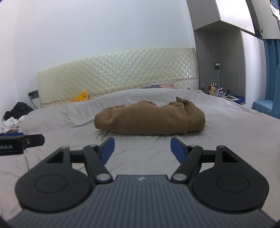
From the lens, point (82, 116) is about 2.8 feet away.
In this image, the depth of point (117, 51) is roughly 4.2 feet.
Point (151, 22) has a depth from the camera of 4.2 feet.
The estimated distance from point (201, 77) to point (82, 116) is 5.0 feet.
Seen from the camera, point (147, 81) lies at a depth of 4.6 feet.
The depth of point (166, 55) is 4.5 feet.
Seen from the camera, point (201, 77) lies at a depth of 5.3 feet.
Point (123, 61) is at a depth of 4.2 feet.
